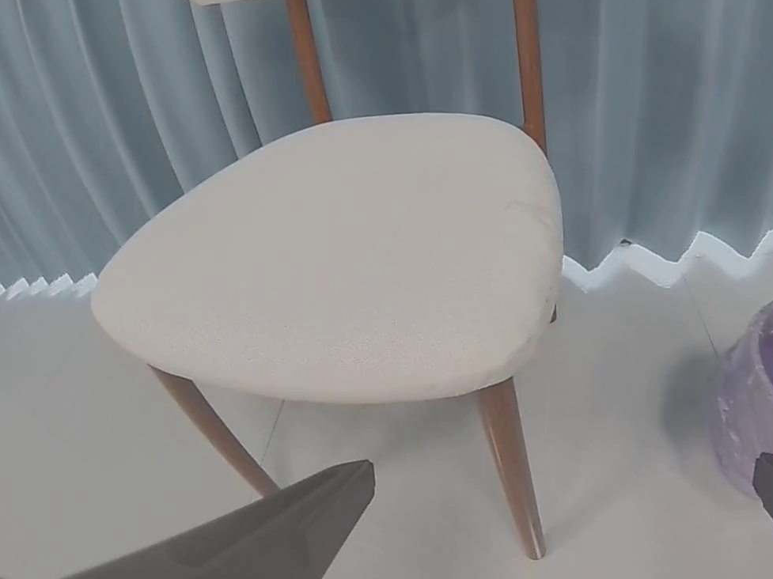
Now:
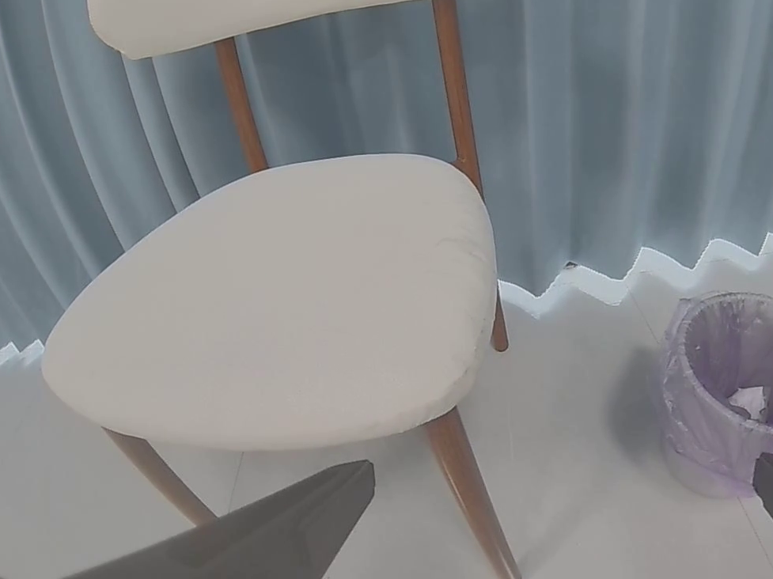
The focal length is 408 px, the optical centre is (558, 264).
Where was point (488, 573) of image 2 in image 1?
[515, 542]
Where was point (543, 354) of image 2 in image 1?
[591, 329]
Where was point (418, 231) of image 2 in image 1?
[485, 192]
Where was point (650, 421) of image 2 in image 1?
[692, 408]
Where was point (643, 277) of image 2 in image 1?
[698, 261]
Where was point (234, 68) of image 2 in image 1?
[304, 20]
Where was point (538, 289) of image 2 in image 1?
[590, 264]
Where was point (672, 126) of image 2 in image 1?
[743, 109]
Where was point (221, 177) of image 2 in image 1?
[284, 127]
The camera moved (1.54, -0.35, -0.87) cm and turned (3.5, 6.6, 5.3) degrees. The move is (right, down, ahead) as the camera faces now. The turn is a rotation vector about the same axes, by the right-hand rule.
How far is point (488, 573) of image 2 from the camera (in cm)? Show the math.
Match in image 1: (515, 542)
Lens distortion: too large to triangulate
Depth ≈ 47.0 cm
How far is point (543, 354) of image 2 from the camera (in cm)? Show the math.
Match in image 1: (591, 329)
Lens distortion: small
Corrected for the turn = (591, 329) rotated by (-3.5, -6.6, -5.3) degrees = (551, 353)
Disparity in x = 551 - 543 = 8 px, too small to triangulate
Depth ≈ 79.4 cm
